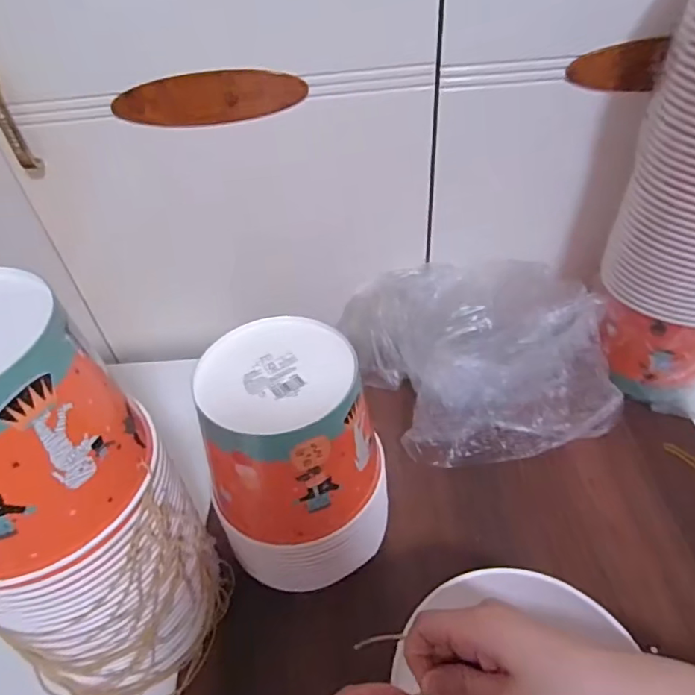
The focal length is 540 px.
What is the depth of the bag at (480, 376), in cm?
64.1
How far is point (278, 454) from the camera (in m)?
0.43
